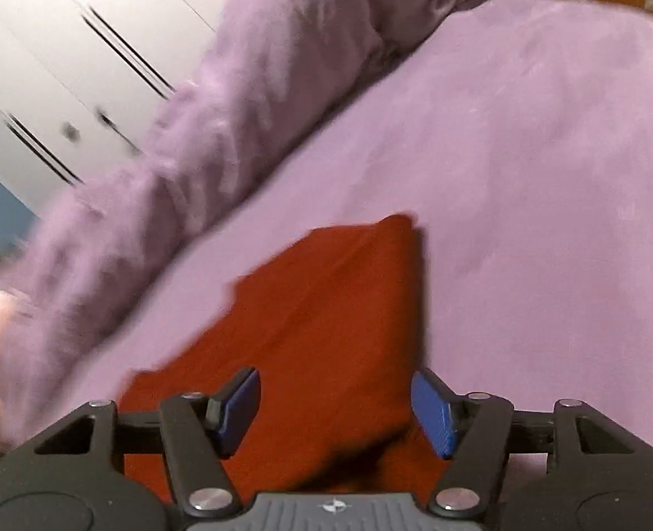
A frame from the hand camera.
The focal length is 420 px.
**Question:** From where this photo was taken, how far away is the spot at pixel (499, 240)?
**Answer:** 22.2cm.

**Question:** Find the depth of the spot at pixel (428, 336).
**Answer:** 21.8cm.

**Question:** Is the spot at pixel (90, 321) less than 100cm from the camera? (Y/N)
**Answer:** Y.

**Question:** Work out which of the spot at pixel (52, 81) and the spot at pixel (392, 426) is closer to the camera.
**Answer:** The spot at pixel (392, 426).

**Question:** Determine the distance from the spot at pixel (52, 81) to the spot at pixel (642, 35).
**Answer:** 250.7cm.

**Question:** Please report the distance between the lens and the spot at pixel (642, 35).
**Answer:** 22.1cm.

